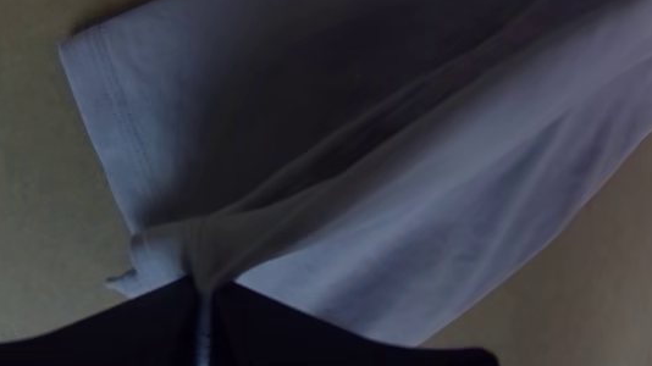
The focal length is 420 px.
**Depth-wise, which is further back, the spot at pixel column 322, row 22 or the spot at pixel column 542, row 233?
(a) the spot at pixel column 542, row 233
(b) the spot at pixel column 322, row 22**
a

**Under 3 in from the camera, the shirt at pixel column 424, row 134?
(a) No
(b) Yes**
a

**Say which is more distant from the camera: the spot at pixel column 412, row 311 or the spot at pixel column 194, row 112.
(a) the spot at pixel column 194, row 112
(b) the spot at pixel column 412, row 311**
b

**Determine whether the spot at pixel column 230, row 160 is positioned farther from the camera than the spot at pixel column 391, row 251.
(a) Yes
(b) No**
b

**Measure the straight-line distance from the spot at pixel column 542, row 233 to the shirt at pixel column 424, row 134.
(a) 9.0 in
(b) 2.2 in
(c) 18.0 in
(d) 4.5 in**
d

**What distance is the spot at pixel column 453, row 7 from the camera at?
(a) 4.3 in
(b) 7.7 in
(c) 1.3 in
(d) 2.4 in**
b

